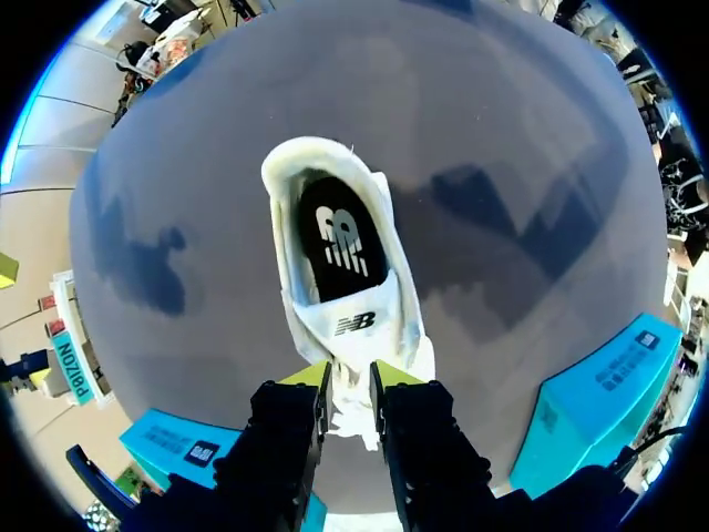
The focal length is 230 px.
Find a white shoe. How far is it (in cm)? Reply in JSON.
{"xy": [318, 254], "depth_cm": 18.4}
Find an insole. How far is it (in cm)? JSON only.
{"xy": [340, 243], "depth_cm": 17.8}
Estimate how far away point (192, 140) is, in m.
0.22
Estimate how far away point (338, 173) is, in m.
0.12
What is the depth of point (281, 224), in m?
0.14
